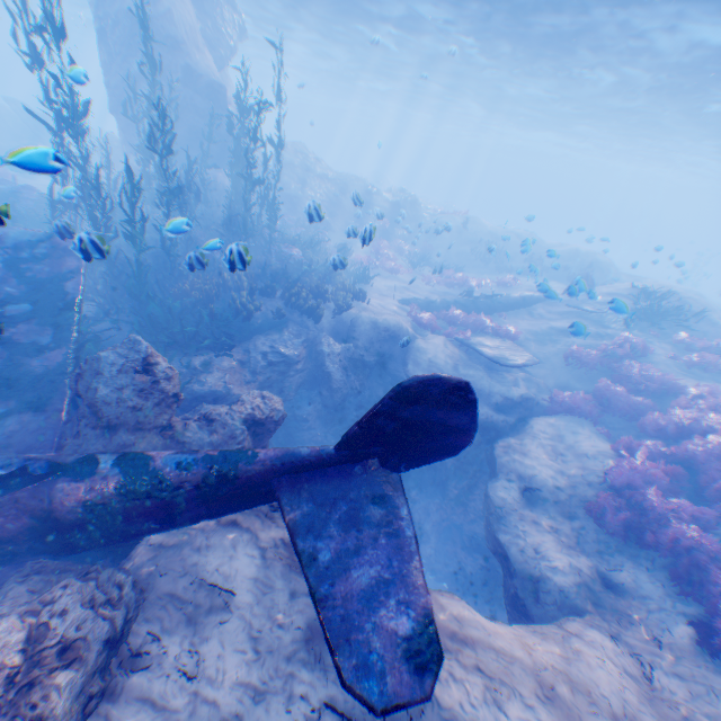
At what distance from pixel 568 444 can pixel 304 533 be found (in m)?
10.0

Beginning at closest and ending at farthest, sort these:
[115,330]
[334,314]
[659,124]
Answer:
1. [115,330]
2. [334,314]
3. [659,124]

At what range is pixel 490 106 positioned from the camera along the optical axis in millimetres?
37469

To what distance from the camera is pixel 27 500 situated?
4.02 metres

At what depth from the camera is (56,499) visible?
408 centimetres

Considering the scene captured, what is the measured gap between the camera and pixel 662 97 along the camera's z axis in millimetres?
22938

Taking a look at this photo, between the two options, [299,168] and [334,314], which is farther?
[299,168]

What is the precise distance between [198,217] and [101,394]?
1605 cm

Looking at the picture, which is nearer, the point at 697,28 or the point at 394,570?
the point at 394,570

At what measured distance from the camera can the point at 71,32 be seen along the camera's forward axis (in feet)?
183

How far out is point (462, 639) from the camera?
4578 mm

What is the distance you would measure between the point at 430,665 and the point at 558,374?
1326cm

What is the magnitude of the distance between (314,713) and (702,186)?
8571cm

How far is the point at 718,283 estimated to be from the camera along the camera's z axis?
5622 cm

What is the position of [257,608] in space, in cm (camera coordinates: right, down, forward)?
(-127, 307, 445)

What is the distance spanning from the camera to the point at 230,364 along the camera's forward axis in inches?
400

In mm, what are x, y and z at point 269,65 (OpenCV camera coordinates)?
(-11171, -36288, 44406)

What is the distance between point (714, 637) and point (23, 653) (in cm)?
979

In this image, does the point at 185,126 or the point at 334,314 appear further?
the point at 185,126

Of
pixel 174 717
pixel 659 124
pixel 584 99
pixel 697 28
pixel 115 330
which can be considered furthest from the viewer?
pixel 659 124

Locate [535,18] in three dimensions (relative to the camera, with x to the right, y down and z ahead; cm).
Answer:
(812, -1584, 1670)

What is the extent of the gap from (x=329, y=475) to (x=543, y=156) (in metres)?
85.2

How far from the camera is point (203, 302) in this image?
1123cm
